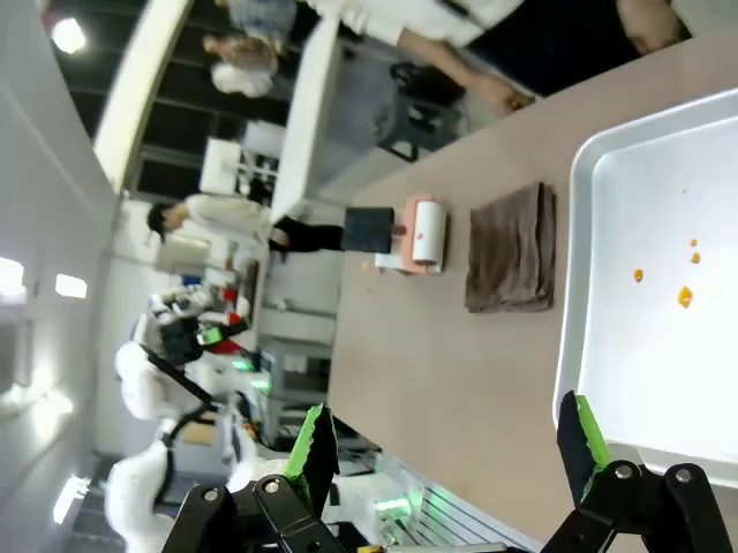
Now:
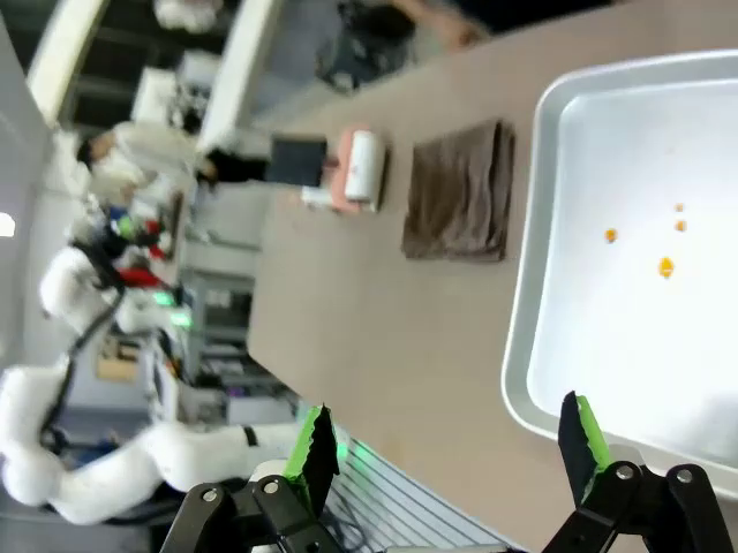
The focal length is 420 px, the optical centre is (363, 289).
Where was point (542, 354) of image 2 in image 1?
[589, 385]
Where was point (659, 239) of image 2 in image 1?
[678, 272]
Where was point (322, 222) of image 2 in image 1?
[393, 285]
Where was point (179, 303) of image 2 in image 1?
[257, 368]
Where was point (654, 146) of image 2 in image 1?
[670, 191]
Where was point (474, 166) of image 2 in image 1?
[523, 225]
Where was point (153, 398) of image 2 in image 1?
[232, 460]
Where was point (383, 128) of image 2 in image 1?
[443, 197]
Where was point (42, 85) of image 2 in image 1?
[107, 153]
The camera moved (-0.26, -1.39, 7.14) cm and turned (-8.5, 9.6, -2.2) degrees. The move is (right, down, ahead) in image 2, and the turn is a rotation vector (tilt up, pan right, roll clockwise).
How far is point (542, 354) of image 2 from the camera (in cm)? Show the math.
Match in image 1: (589, 385)
Lens distortion: too large to triangulate
Depth ~ 37.7 cm
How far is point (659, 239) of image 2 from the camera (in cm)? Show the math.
Match in image 1: (678, 272)
Lens distortion: too large to triangulate
Depth ~ 29.2 cm
